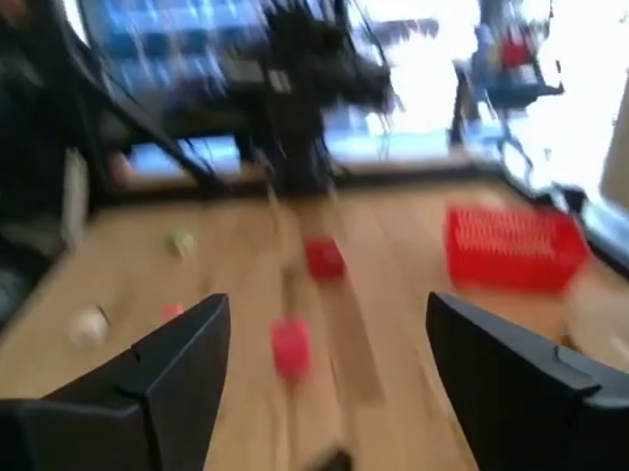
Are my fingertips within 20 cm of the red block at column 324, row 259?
no

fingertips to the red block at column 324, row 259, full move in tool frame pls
right 2.2 cm, down 15.6 cm and forward 38.7 cm

